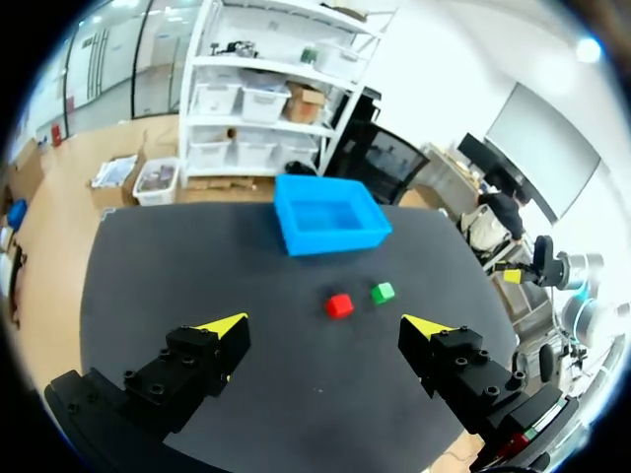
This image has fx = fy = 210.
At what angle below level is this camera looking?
45 deg.

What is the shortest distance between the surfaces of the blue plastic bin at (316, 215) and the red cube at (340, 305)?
3.8 inches.

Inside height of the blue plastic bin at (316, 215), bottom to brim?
2.7 inches.

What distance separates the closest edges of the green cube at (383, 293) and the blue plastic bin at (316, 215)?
3.5 inches.

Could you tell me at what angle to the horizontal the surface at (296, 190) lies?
86 deg.

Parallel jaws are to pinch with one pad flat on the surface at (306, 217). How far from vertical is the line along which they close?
2 deg.

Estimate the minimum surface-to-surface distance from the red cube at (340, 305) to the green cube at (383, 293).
2.8 inches.

